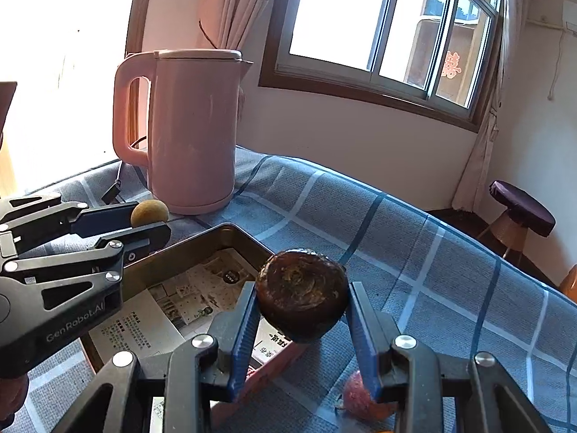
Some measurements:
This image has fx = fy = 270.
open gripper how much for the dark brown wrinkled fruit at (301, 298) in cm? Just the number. 3.8
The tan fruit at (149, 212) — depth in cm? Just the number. 15.9
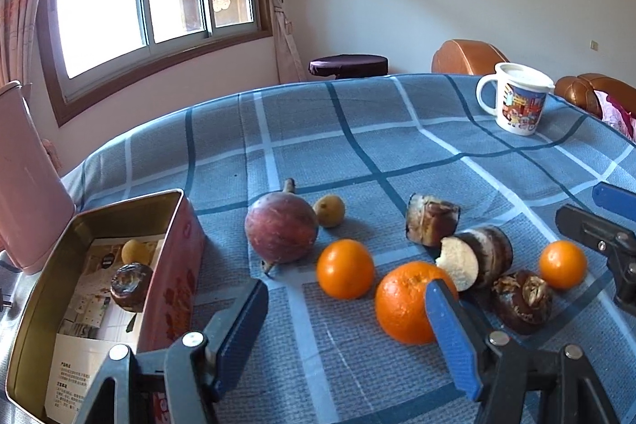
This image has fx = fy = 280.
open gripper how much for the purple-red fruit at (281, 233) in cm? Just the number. 4.7
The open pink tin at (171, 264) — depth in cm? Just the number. 14.9
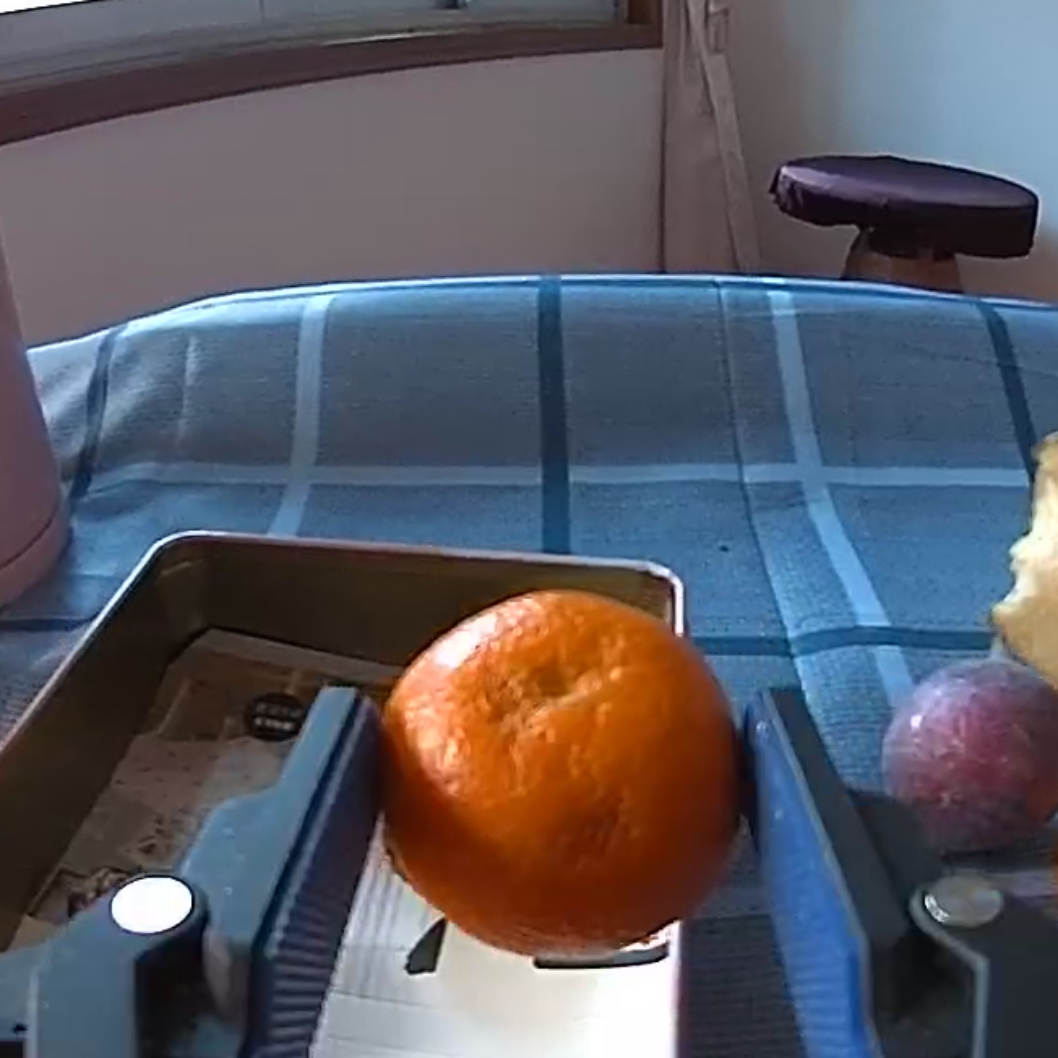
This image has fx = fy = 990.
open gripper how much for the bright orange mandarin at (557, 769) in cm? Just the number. 4.1
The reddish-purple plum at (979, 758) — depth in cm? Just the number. 20.3
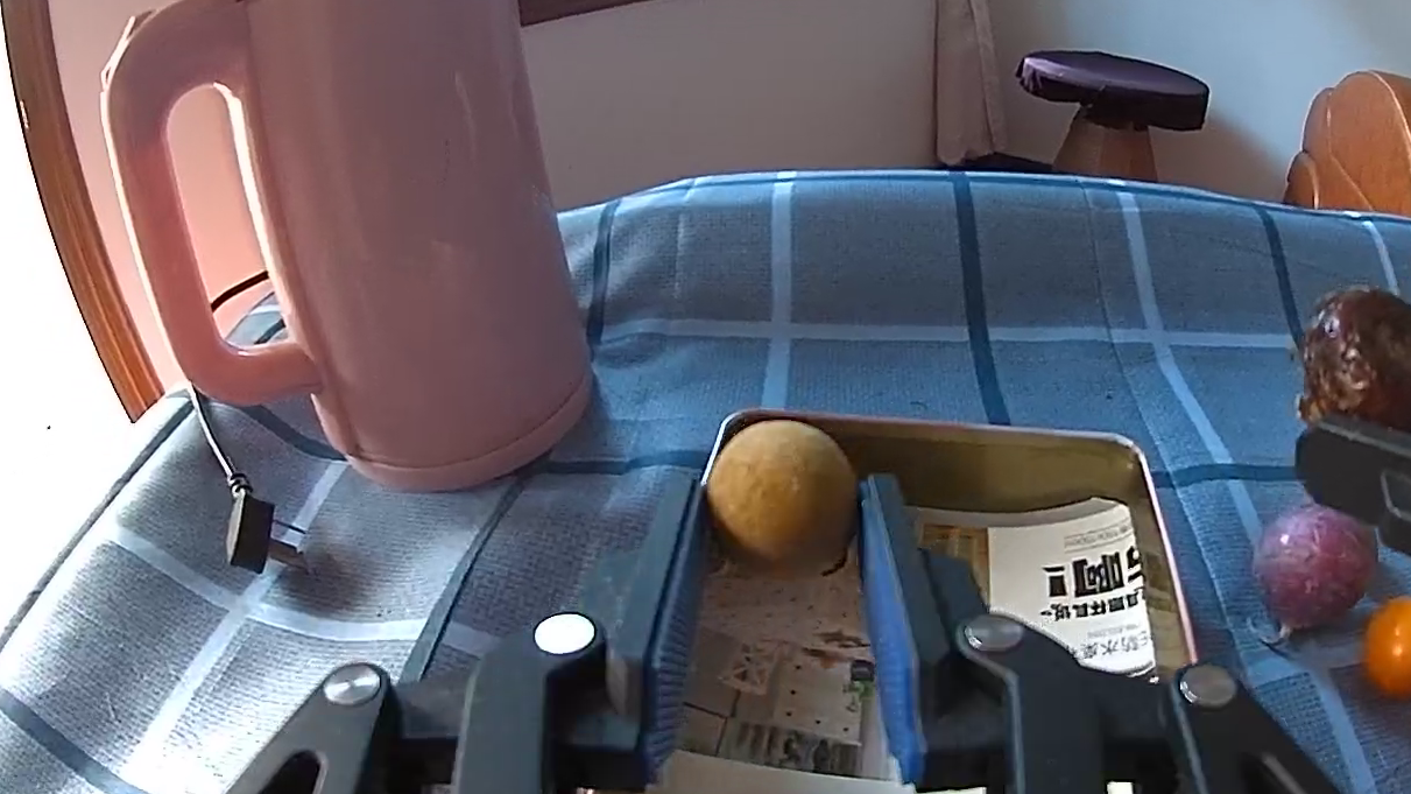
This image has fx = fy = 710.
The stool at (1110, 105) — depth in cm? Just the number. 180.7
